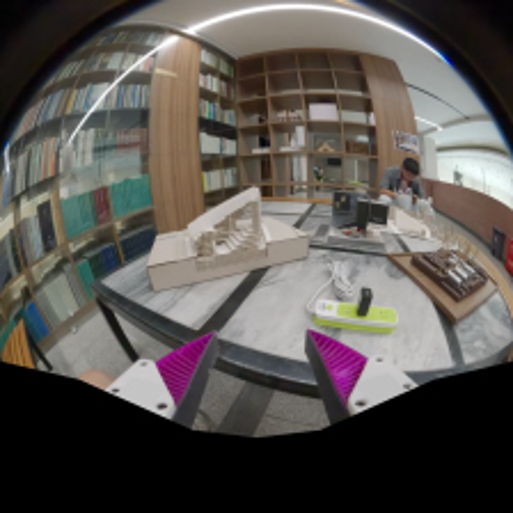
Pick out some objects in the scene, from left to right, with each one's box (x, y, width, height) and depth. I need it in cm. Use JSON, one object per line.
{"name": "book", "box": [94, 188, 16, 36], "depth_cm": 112.4}
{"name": "white architectural model", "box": [147, 188, 162, 103], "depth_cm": 66.7}
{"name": "wooden bookshelf", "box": [199, 46, 41, 160], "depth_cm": 265.4}
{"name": "white coiled cable", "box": [307, 261, 48, 53], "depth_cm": 47.7}
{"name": "green white power strip", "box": [314, 300, 84, 32], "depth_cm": 39.9}
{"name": "black plug adapter", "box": [357, 286, 16, 30], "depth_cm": 35.6}
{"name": "white architectural model", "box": [387, 206, 44, 32], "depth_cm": 107.6}

